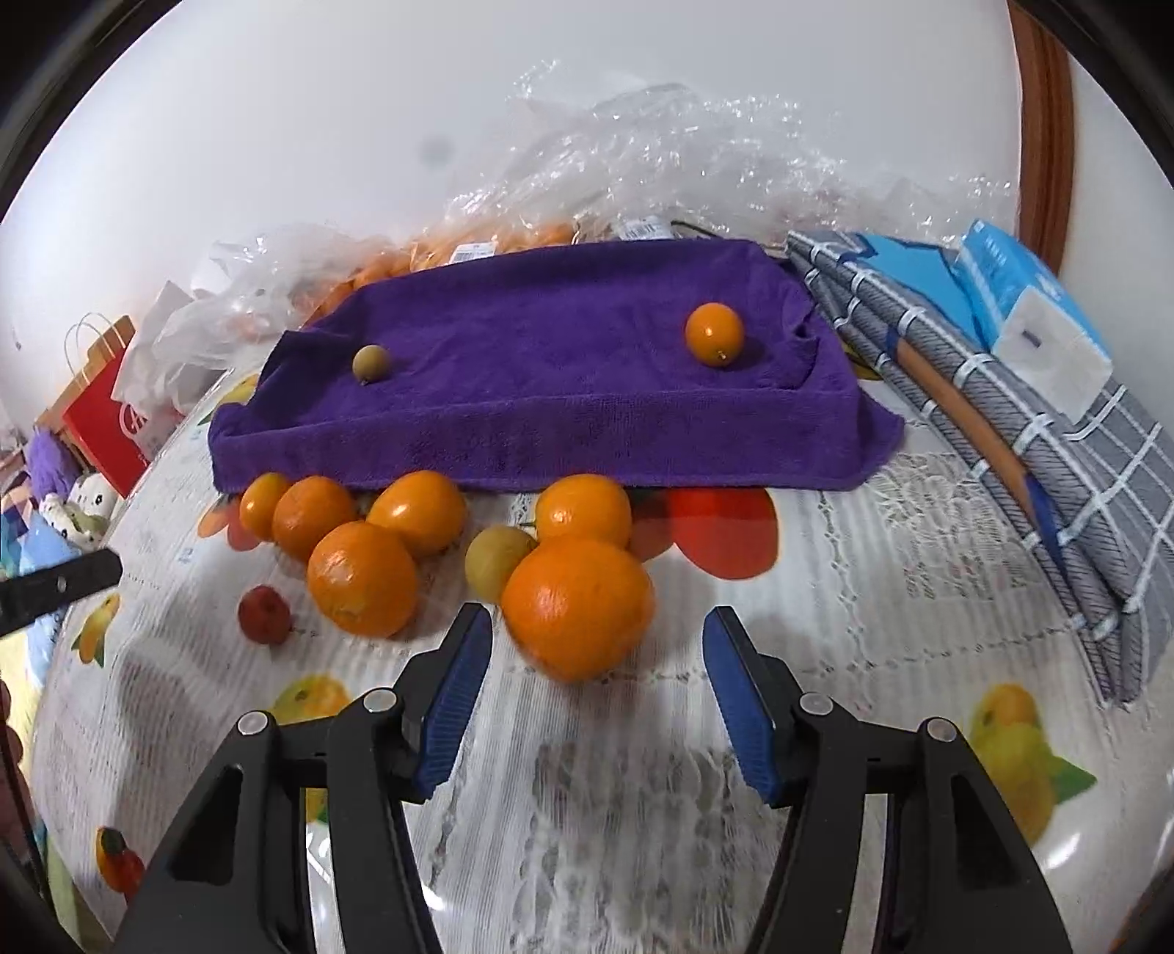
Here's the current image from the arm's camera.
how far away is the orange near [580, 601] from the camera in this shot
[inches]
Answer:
Maybe 4 in.
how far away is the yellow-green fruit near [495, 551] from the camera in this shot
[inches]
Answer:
Maybe 6 in.
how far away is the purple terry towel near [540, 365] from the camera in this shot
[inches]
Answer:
Maybe 10 in.
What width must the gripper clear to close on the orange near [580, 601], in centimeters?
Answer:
Around 4 cm across.
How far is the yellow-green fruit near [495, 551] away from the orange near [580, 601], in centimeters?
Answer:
~4 cm
